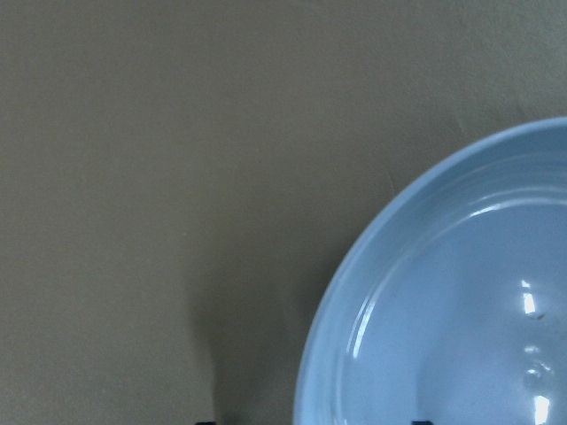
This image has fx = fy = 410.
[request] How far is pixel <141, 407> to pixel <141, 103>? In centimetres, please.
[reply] approx 10.7 centimetres
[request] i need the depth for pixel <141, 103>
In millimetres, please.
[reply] 139 millimetres, roughly.
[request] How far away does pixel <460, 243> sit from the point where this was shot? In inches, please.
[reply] The depth is 5.9 inches.
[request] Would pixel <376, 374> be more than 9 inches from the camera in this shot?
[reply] no
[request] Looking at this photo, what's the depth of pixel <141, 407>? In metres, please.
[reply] Estimated at 0.146 metres.
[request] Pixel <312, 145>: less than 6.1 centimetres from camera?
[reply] no
